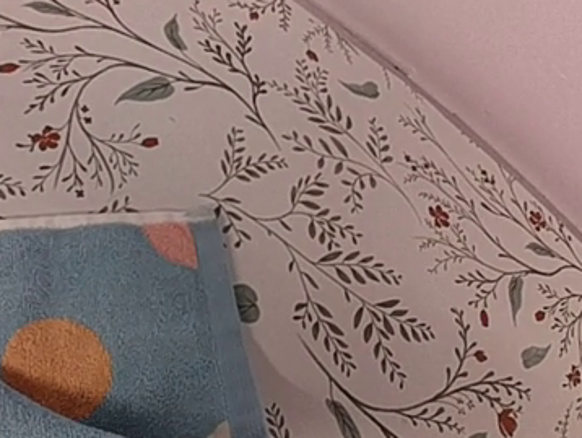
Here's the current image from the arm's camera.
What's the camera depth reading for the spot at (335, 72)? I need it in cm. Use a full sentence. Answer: Seen from the camera, the spot at (335, 72) lies at a depth of 33.4 cm.
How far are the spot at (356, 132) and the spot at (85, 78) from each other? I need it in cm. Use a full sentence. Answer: Going straight from the spot at (356, 132) to the spot at (85, 78) covers 15.5 cm.
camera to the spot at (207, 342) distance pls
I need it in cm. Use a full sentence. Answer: The distance between the camera and the spot at (207, 342) comes out to 23.5 cm.
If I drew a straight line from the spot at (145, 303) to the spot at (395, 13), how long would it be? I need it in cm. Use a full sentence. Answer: The estimated distance from the spot at (395, 13) to the spot at (145, 303) is 24.7 cm.
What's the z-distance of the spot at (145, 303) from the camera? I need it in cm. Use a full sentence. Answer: From where the picture was taken, the spot at (145, 303) is about 23.1 cm away.
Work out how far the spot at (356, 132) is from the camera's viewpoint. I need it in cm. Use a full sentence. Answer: The spot at (356, 132) is at a depth of 32.1 cm.
